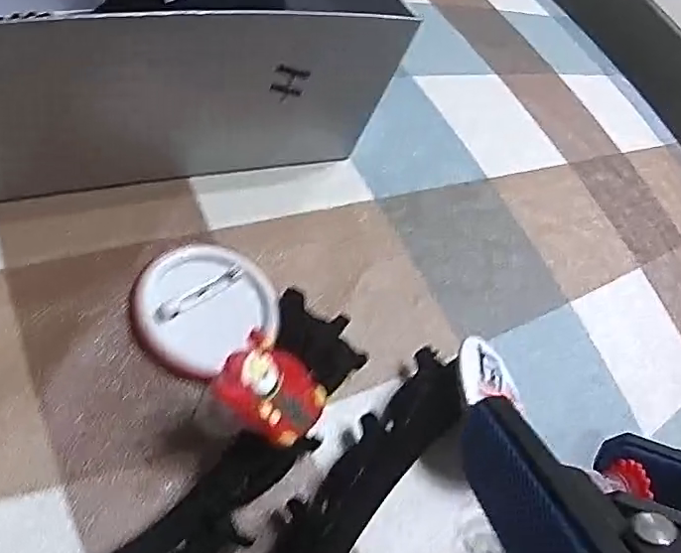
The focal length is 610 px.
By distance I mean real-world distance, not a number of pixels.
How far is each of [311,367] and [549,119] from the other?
0.717 feet

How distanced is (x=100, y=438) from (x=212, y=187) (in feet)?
0.297

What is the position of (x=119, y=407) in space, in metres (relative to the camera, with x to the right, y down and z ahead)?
(-0.054, 0.033, 0.143)

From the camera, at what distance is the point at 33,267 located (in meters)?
0.153

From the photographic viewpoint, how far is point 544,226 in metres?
0.252

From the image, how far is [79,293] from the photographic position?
0.507 feet

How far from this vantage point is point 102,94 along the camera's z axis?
144 millimetres

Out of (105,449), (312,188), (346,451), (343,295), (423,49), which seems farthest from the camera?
(423,49)

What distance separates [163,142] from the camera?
0.171m

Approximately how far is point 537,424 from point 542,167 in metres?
0.134

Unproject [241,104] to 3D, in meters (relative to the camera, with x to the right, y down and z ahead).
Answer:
(-0.028, -0.050, 0.173)

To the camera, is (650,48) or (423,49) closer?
(423,49)

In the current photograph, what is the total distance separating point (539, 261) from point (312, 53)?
0.127m

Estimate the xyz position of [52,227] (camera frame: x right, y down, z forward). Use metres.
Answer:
(-0.082, -0.014, 0.161)

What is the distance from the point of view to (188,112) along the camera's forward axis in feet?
0.541

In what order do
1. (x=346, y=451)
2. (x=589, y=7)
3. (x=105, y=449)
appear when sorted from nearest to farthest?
(x=105, y=449), (x=346, y=451), (x=589, y=7)

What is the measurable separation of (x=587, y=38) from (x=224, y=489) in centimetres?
41.8

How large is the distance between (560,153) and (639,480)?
0.185 m

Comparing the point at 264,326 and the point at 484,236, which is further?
the point at 484,236

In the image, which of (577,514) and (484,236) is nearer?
(577,514)

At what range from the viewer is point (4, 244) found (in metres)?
0.152

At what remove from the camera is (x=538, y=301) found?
225mm

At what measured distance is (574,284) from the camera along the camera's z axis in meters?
0.240
